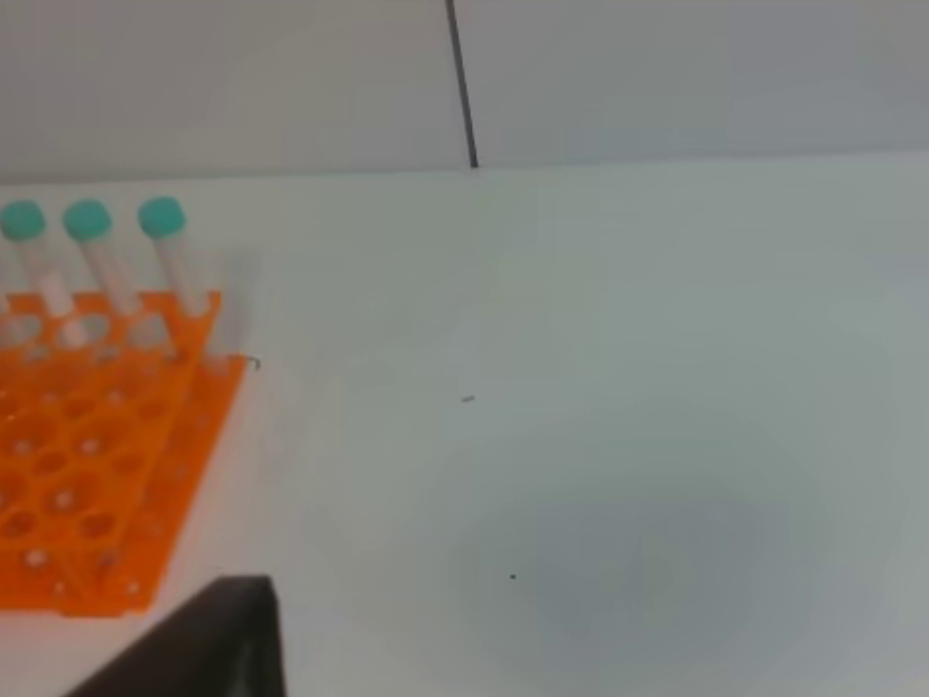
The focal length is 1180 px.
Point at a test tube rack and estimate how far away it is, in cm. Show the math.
Pixel: (95, 436)
Opposite edges: (109, 306), (109, 615)
Size in pixels = 615 - 306 = 309 px
Physical size: about 16.1 cm
Distance = focal length * physical size / size in pixels = 1180 * 16.1 / 309 = 61.5 cm
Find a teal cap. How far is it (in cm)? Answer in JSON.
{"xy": [20, 219], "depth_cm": 60.1}
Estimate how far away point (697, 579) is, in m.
0.554
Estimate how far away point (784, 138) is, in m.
0.800
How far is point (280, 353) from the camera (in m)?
0.689
